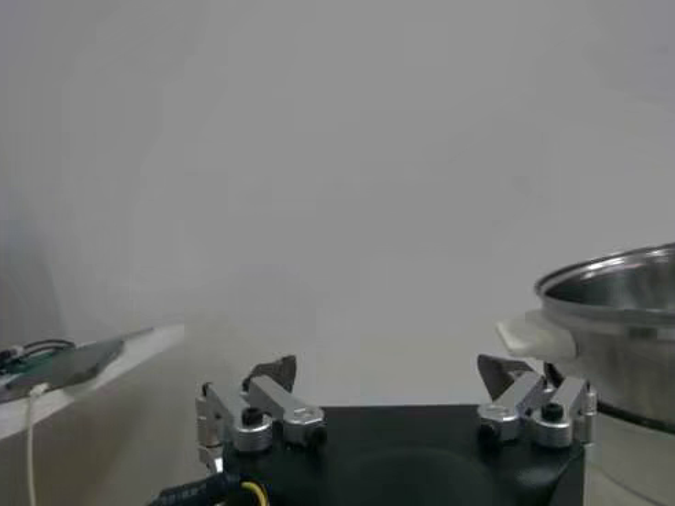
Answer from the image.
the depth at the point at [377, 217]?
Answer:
~685 millimeters
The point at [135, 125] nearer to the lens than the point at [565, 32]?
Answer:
no
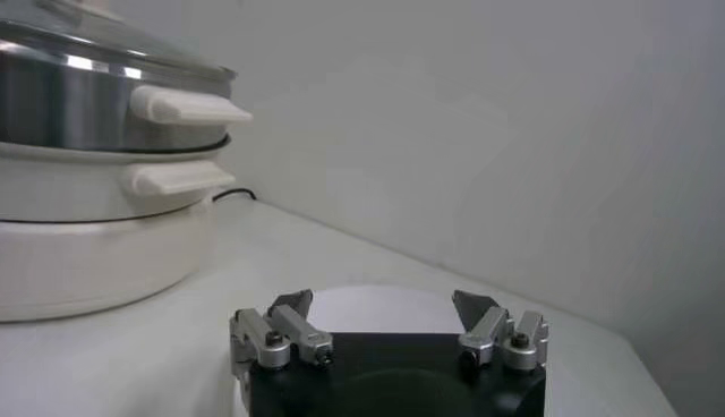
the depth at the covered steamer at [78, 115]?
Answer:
~248 millimeters
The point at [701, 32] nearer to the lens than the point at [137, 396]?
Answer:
no
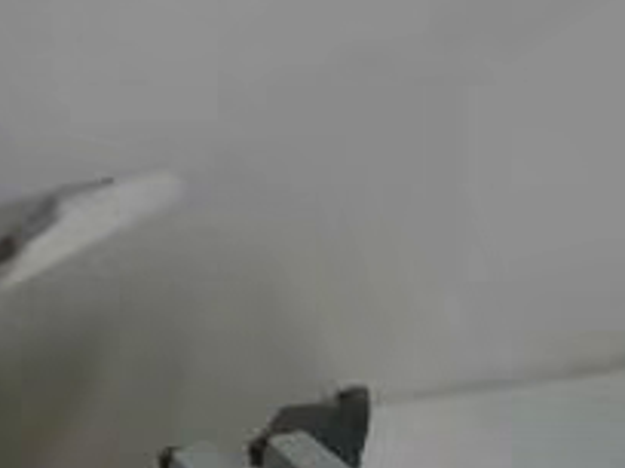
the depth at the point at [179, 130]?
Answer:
~790 millimeters
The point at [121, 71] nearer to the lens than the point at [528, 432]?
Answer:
no
